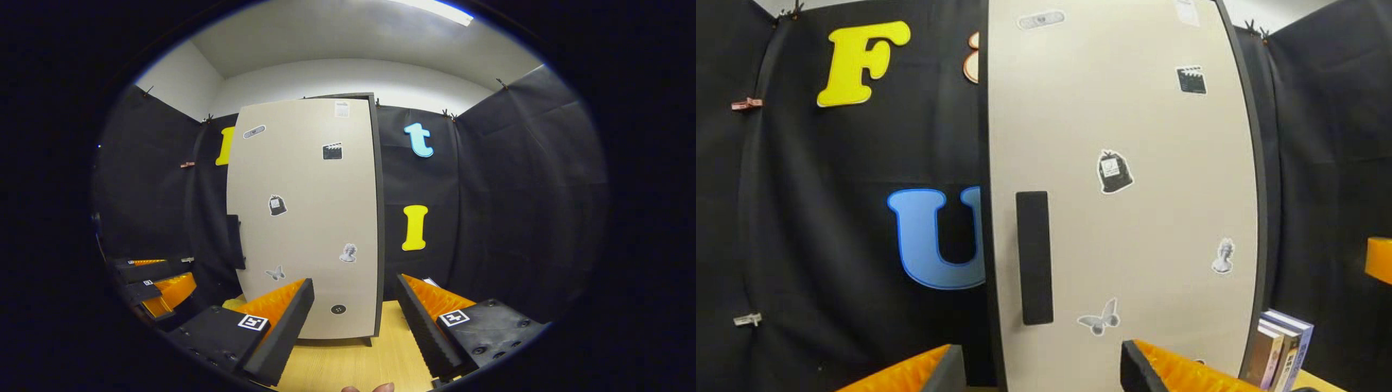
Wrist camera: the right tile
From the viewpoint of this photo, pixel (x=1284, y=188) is one hundred eleven centimetres away.
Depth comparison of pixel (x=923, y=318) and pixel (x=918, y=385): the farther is pixel (x=923, y=318).
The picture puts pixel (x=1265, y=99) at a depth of one hundred twelve centimetres.
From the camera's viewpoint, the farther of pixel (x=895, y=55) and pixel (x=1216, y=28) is pixel (x=895, y=55).
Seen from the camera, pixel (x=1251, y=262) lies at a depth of forty-two centimetres.
